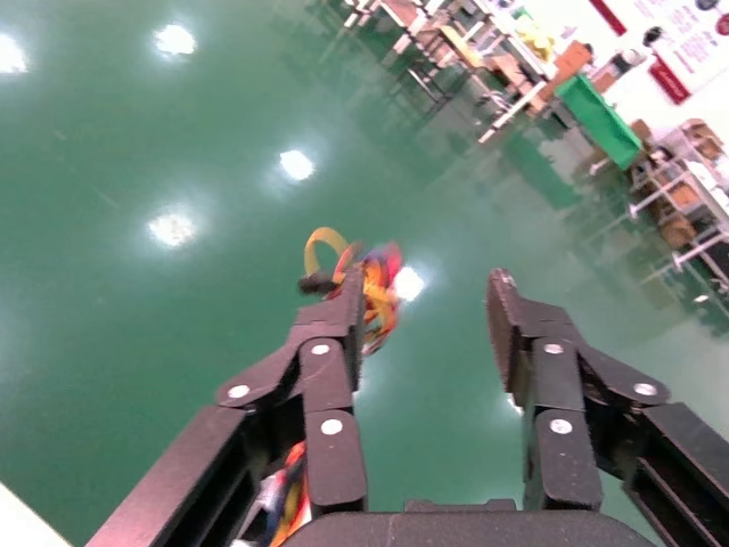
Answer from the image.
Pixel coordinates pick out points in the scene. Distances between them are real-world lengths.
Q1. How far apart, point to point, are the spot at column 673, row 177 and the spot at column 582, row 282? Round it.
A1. roughly 2.1 m

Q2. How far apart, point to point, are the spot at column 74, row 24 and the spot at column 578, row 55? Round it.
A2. roughly 3.4 m

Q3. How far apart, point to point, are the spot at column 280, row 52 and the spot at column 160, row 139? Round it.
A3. roughly 1.0 m

